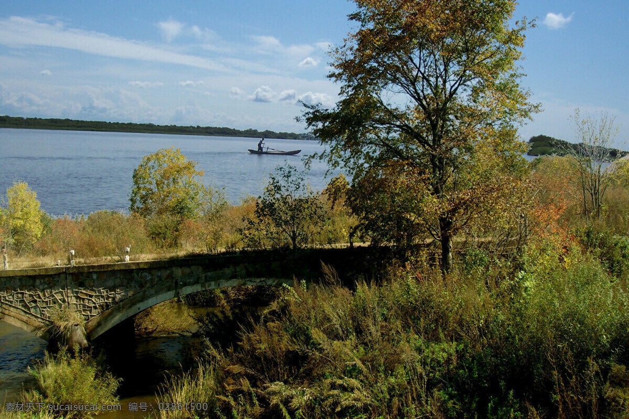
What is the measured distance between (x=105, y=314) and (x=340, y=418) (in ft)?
29.7

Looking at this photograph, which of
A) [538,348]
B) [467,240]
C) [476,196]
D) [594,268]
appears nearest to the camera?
[538,348]

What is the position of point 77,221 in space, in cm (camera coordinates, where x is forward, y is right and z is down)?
(2712, -1460, 73)

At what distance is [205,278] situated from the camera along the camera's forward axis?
13078mm

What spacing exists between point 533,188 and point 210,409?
33.4 ft

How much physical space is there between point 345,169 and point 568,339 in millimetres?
8323

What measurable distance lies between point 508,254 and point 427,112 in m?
4.43

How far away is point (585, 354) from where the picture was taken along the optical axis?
19.8ft

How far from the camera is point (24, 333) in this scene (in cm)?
1631

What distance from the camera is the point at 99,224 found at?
25.0 metres

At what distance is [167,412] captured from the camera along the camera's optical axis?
9.27 metres

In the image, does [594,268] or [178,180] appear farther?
[178,180]

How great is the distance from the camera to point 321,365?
7953 millimetres

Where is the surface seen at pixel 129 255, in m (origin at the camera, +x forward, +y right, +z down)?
(13.87, -5.84, 1.45)

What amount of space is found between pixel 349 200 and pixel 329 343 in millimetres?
5478

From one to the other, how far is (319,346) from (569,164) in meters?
23.0

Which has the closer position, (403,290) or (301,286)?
(403,290)

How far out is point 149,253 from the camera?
15.3 m

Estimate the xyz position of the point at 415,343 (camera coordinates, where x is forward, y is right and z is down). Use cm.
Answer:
(746, 172, 227)

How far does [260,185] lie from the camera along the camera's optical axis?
4966 cm

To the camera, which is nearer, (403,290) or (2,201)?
(403,290)

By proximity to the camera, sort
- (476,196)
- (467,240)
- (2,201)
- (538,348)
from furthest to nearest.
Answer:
1. (2,201)
2. (467,240)
3. (476,196)
4. (538,348)

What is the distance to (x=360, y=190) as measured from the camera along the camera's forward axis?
38.8 ft
